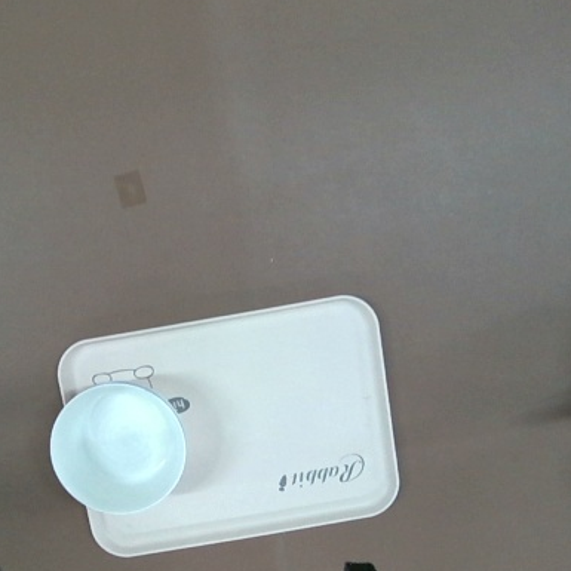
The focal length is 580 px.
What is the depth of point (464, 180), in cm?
52.5
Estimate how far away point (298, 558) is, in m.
0.580
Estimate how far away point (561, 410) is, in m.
0.558
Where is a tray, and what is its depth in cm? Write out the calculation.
Location: (278, 395)
Endpoints: (212, 319), (250, 535)
Span in pixels = √((250 - 212)² + (535 - 319)²) = 219 px
True span ≈ 21.9 cm
Distance from the camera = focal length · true span / span in pixels = 580 · 21.9 / 219 = 58.0 cm
